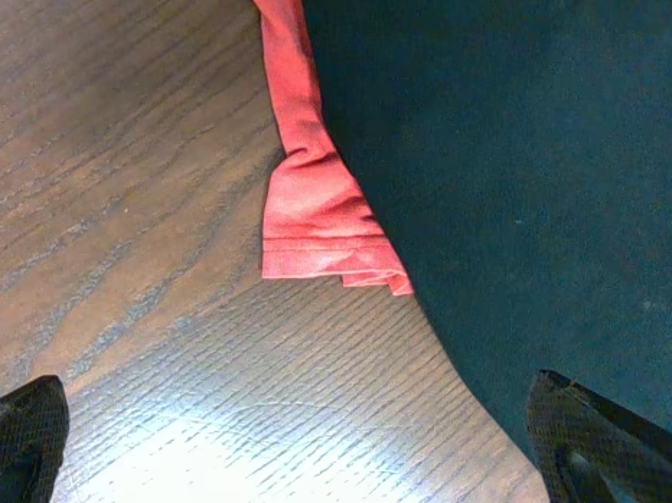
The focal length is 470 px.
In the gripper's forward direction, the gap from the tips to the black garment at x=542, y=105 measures 176 millimetres.
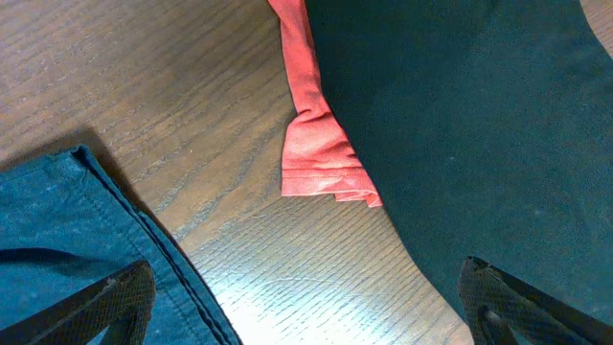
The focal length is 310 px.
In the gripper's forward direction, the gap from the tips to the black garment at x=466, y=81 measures 176 millimetres.
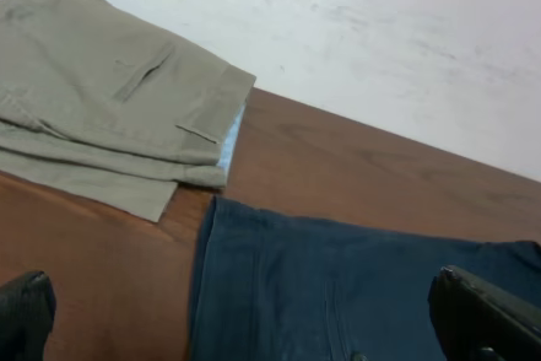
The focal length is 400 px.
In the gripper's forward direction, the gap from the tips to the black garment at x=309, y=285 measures 168 millimetres.
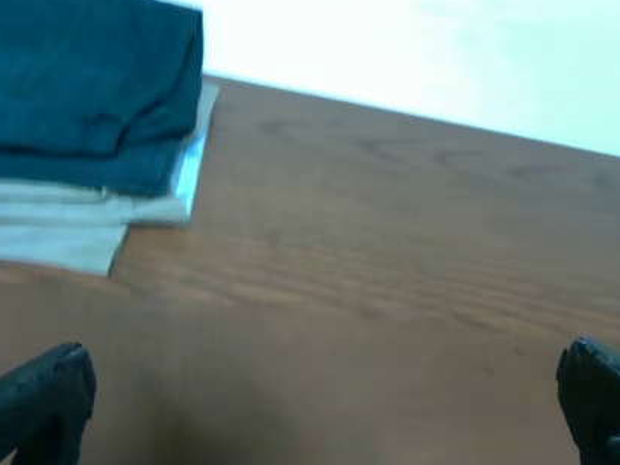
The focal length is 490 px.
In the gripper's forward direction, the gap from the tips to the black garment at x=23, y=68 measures 319 millimetres.
